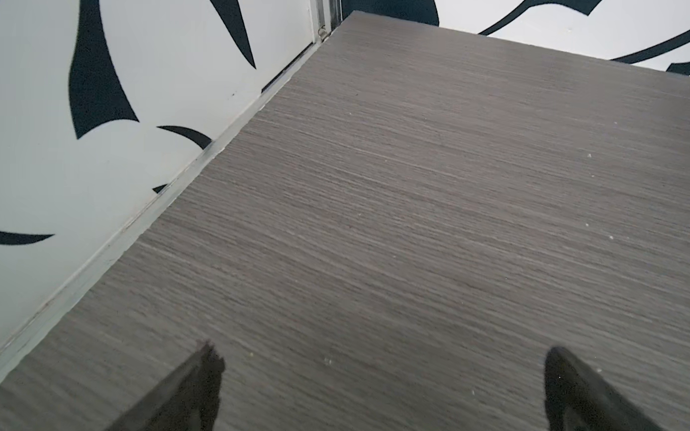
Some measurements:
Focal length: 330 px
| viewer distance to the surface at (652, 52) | 32.3 centimetres. |
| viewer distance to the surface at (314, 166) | 26.1 centimetres. |
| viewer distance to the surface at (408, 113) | 29.3 centimetres. |
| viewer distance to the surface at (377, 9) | 42.6 centimetres. |
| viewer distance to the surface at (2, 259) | 23.5 centimetres. |
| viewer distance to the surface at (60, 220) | 25.6 centimetres. |
